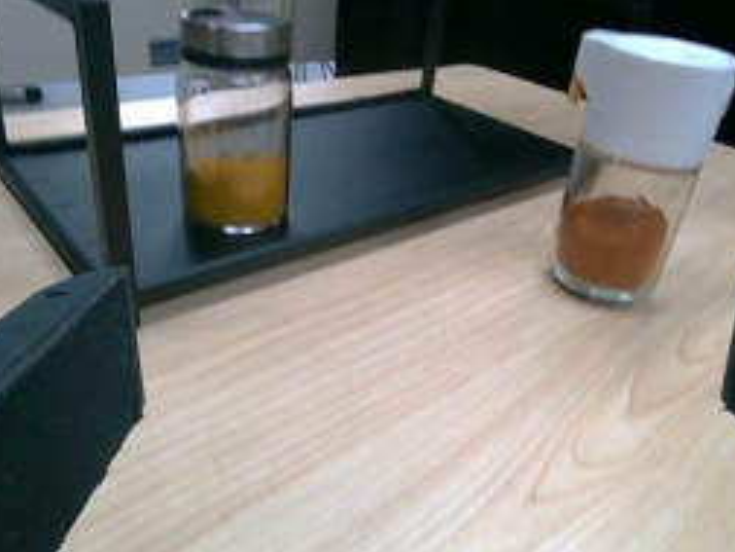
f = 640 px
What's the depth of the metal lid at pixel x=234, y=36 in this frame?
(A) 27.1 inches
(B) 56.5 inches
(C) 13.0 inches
C
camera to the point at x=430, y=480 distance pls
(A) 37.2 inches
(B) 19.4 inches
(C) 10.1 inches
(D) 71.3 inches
C
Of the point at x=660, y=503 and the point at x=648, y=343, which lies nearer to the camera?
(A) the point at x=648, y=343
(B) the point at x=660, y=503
B
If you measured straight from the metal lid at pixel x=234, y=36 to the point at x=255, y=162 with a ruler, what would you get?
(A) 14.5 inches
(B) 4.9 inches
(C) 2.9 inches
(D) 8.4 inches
C
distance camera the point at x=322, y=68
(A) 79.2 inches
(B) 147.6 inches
A
